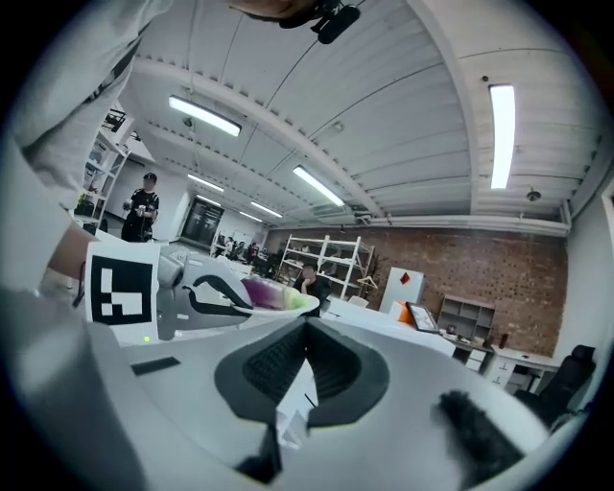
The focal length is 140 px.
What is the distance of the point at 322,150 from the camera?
2.039 metres

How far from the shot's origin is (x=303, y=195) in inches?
150.57

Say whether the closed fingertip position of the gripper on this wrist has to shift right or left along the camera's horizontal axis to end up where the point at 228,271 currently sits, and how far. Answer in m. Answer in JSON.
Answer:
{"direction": "left", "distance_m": 0.108}

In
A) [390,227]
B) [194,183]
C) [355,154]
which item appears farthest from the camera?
[194,183]

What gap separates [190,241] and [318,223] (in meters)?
4.648

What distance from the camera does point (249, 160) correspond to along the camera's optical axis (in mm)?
2820

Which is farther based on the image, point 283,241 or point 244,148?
point 283,241

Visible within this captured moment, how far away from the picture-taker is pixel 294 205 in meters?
4.646

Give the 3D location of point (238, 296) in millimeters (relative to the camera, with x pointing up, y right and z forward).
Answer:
(-72, -102, 192)

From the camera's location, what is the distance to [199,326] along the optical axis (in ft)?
0.461

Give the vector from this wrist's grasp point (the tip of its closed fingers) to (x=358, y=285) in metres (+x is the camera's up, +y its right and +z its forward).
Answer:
(-0.832, 1.150, 3.092)

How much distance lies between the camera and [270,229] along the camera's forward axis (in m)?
5.712

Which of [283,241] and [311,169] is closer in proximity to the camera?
[311,169]

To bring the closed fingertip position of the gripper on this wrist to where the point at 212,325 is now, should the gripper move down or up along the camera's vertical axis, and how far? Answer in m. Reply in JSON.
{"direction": "down", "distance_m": 0.049}

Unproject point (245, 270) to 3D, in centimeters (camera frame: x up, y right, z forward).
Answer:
(-37.8, -100.8, 217.3)

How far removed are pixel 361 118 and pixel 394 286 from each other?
2400 mm

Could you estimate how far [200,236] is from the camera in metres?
4.528

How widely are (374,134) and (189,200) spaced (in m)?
5.812

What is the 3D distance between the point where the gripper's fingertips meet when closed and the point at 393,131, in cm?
211.4

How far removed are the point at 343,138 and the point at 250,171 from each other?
2.518 metres

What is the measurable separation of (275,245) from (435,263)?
15.975 feet

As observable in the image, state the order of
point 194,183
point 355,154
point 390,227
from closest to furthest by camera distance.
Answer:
point 355,154, point 390,227, point 194,183

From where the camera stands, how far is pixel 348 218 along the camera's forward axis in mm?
3576

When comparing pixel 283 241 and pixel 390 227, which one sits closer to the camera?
pixel 390 227

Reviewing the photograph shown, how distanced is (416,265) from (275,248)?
14.677ft

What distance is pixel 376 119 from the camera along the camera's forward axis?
1241 millimetres

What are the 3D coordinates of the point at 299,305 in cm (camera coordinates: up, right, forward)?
(-9.3, -1.4, 22.0)
